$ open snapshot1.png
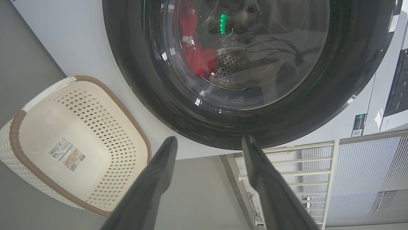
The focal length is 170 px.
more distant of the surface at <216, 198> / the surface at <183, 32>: The surface at <216, 198>
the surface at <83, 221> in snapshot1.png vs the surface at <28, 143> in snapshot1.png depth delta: 7.2 centimetres
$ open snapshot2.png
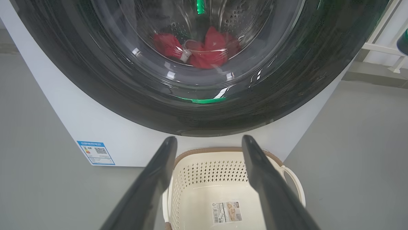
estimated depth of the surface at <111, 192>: 46.2 centimetres
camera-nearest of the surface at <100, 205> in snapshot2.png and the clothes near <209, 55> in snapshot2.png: The clothes near <209, 55> in snapshot2.png
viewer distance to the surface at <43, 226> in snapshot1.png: 34.5 centimetres
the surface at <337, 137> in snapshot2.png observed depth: 67.4 centimetres
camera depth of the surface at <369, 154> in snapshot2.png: 62.0 centimetres
